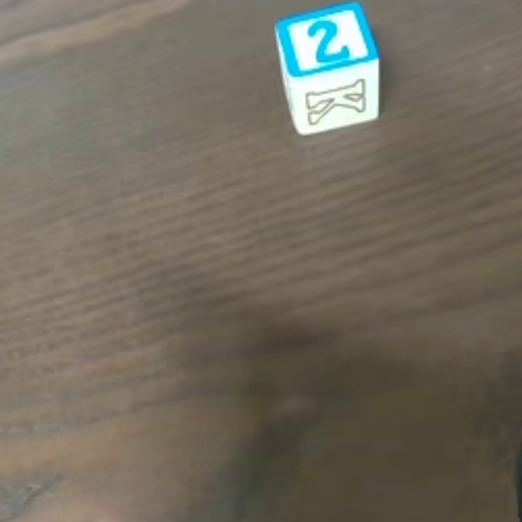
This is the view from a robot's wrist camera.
The breadth of the cube near 327,48 is about 31 millimetres.
